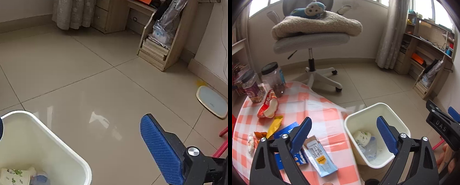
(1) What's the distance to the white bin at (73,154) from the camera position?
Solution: 29.1cm
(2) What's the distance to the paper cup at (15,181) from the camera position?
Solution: 35.0cm
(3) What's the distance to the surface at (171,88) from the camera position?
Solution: 102.0cm
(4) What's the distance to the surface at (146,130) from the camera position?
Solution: 11.2cm
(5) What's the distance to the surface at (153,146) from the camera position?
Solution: 10.1cm
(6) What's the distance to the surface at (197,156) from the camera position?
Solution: 7.5cm
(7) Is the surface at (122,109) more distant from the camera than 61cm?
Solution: yes
